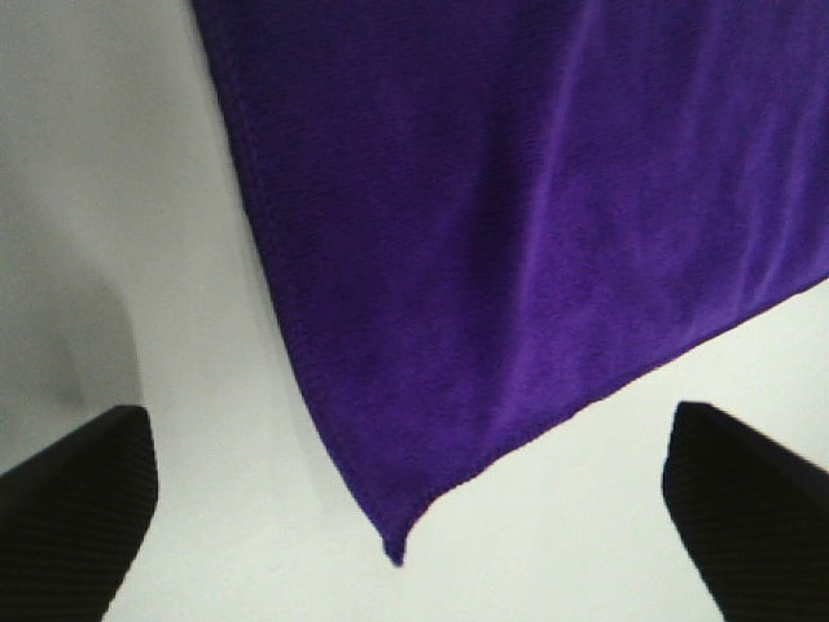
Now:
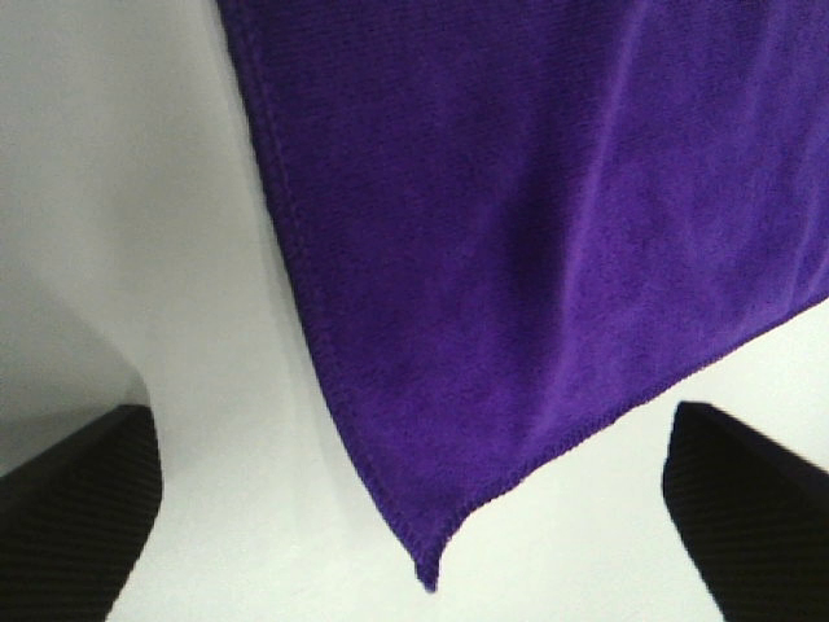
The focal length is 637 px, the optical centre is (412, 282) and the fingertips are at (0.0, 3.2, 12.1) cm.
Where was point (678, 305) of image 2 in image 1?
[628, 307]
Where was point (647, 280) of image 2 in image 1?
[597, 284]
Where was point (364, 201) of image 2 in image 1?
[333, 205]
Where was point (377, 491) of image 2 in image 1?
[347, 471]
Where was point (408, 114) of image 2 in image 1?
[371, 129]
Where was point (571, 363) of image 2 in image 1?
[529, 359]
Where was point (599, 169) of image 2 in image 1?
[547, 181]
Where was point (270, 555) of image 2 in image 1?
[248, 531]
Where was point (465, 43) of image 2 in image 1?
[421, 68]
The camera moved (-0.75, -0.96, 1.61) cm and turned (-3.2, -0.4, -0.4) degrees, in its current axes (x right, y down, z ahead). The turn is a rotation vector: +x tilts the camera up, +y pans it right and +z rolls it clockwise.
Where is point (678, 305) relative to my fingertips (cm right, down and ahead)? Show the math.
In image 1: (628, 307)
Lens distortion: small
Without the rotation = (628, 307) rotated by (3.2, 0.4, 0.4) degrees = (633, 273)
Shift in x = 633 - 678 = -45 px
Pixels from centre = 633 - 412 = 221 px
Depth = (focal length * move right - pixels from centre * move ahead) / shift = (637 * (-0.75) - 221 * 1.61) / (-45) = (-477.75 - 355.81) / (-45) = -833.56 / (-45) = 18.5 cm
Right of the camera = (x - centre x) * depth / focal length = (678 - 412) * 18.5 / 637 = 7.7 cm
Down from the camera = (y - centre y) * depth / focal length = (305 - 282) * 18.5 / 637 = 0.7 cm
From the fingertips = (right, down, depth) - fingertips = (7.7, 0.7, 18.5) - (0.0, 3.2, 12.1) = (7.7, -2.5, 6.4) cm
Would closing now pinch that exact spot? no
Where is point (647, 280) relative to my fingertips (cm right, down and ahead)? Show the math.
In image 1: (597, 284)
Lens distortion: small
Without the rotation = (597, 284) rotated by (3.2, 0.4, 0.4) degrees = (602, 250)
Shift in x = 602 - 647 = -45 px
Pixels from centre = 602 - 412 = 190 px
Depth = (focal length * move right - pixels from centre * move ahead) / shift = (637 * (-0.75) - 190 * 1.61) / (-45) = (-477.75 - 305.9) / (-45) = -783.65 / (-45) = 17.4 cm
Right of the camera = (x - centre x) * depth / focal length = (647 - 412) * 17.4 / 637 = 6.4 cm
Down from the camera = (y - centre y) * depth / focal length = (280 - 282) * 17.4 / 637 = -0.1 cm
From the fingertips = (right, down, depth) - fingertips = (6.4, -0.1, 17.4) - (0.0, 3.2, 12.1) = (6.4, -3.3, 5.3) cm
Would closing now pinch that exact spot? no
